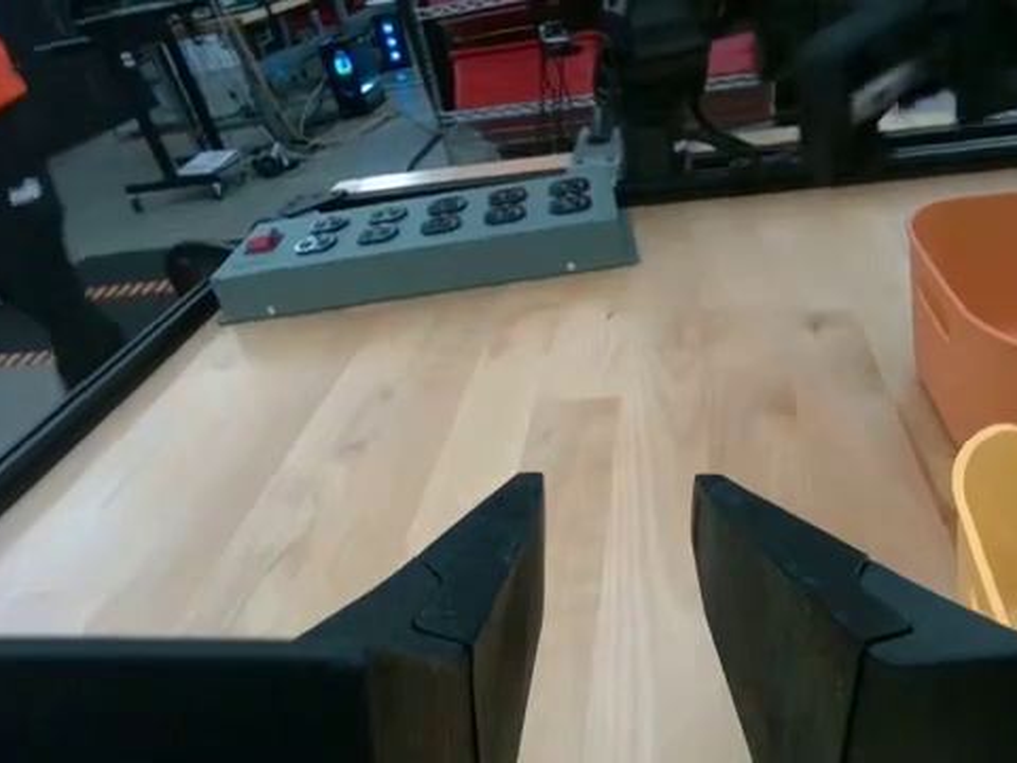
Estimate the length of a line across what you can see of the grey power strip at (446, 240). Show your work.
Actual size ≈ 32.9 cm
Edges: (213, 276), (624, 213)
Apparent size = √((624 - 213)² + (276 - 213)²) = 416 px
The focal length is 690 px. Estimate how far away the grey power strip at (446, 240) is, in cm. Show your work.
Depth = focal length · actual size / apparent size = 690 · 32.9 / 416 = 54.6 cm
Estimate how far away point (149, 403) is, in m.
0.480
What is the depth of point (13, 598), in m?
0.340
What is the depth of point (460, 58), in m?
2.621
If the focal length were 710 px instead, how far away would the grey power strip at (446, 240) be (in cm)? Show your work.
Depth = focal length · actual size / apparent size = 710 · 32.9 / 416 = 56.2 cm
